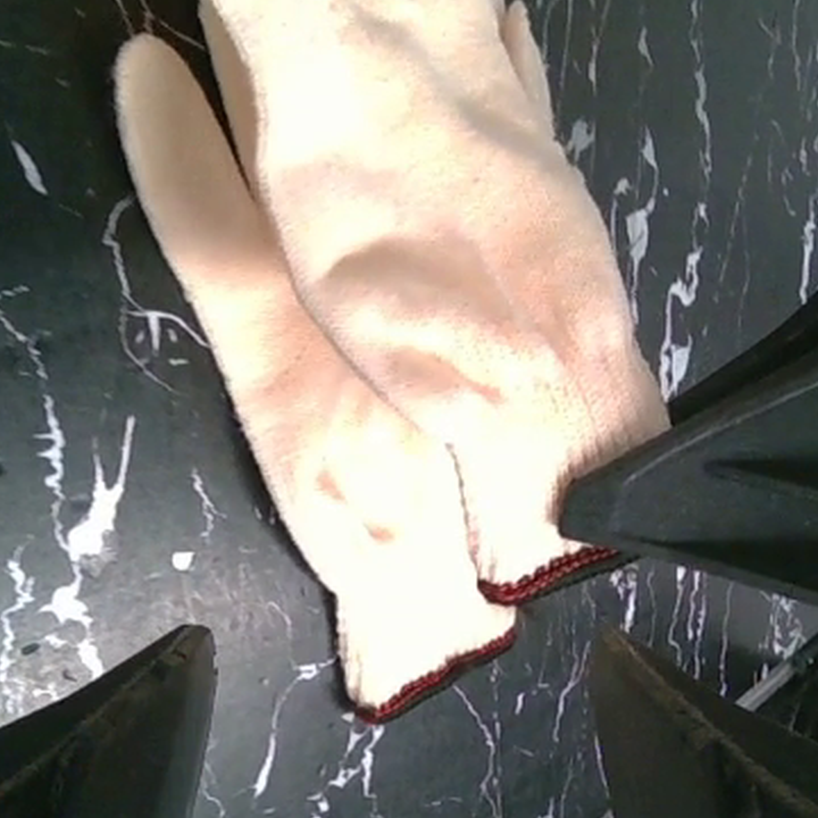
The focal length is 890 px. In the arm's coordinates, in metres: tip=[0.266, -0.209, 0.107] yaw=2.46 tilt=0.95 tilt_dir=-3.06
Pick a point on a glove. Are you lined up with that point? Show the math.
Glove: pixel (446, 241)
Where the gripper would land, going straight down: (124, 538)
Gap right in the image ≈ 0.055 m
Gap up in the image ≈ 0.068 m
Image right, in the arm's axes = (cos(yaw), sin(yaw)) = (cos(2.46), sin(2.46)) = (-0.777, 0.630)
Image up, in the arm's axes = (-sin(yaw), cos(yaw)) = (-0.630, -0.777)
Move = gap right × image right + gap up × image up = 0.055 × (-0.777, 0.630) + 0.068 × (-0.630, -0.777) = (-0.086, -0.018) m
Target = tip + move = (0.266, -0.209) + (-0.086, -0.018) = (0.180, -0.227) m
Length of the move = √((-0.086)² + (-0.018)²) = 0.088 m
Lined up (within 0.02 m)? 0.088 ≥ 0.02, so no
